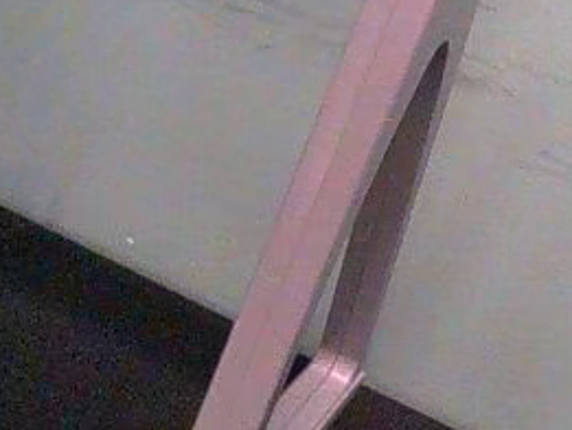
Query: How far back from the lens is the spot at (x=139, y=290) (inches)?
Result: The camera is 18 in from the spot at (x=139, y=290).
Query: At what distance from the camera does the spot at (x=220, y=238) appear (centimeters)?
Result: Around 47 cm.
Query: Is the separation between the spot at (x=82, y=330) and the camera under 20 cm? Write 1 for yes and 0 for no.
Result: 0
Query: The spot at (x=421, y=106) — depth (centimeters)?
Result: Depth: 31 cm.
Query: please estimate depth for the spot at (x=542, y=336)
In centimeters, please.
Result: It's about 40 cm away.
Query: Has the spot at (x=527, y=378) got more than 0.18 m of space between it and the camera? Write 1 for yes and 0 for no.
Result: 1
